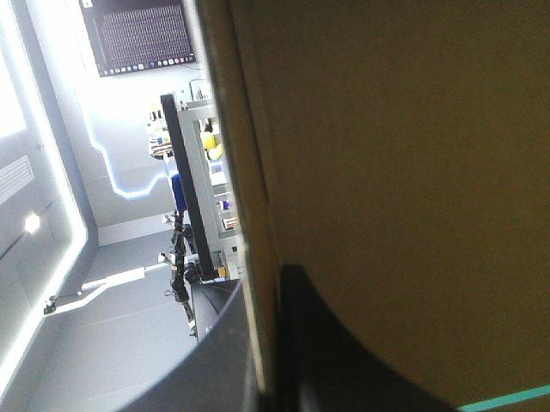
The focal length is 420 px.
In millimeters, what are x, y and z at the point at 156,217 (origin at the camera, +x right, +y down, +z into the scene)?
(-1298, 371, 4818)

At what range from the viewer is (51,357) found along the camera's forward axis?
132.74 inches

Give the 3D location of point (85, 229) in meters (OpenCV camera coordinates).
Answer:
(-1.941, 0.468, 4.468)

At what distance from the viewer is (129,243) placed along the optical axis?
4.748 m

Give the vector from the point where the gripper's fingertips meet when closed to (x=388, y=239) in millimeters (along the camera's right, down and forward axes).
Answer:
(37, -13, 22)

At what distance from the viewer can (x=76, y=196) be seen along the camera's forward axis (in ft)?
14.415

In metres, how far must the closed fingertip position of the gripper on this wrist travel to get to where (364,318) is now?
0.044

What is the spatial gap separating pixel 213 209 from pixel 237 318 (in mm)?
1573

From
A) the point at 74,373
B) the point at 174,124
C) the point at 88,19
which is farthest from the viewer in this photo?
the point at 88,19

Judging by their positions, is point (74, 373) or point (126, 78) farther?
point (126, 78)

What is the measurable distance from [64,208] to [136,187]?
0.732 metres

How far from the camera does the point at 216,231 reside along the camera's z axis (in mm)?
1667

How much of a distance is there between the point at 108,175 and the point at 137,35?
1.477m

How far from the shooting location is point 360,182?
0.137 meters

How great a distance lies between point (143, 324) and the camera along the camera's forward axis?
141.55 inches

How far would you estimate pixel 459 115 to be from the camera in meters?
0.136

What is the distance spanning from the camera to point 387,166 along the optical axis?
0.136 metres

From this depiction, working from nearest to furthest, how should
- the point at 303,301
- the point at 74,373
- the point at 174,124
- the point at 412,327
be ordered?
the point at 303,301
the point at 412,327
the point at 174,124
the point at 74,373

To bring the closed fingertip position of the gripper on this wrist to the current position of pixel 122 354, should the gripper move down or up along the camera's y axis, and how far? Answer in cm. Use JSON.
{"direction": "down", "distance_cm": 128.9}

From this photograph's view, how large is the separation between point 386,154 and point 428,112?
0.060 ft

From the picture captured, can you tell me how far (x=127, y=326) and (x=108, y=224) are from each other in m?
1.486

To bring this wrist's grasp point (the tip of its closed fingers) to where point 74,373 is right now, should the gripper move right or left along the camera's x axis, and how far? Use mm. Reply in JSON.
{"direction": "left", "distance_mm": 1480}

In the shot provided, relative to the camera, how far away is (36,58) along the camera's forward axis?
13.041 ft

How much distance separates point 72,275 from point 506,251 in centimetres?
454.4

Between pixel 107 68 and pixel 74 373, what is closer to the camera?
pixel 74 373

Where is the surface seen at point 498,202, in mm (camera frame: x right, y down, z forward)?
(77, 6, 145)

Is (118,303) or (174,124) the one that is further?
(118,303)
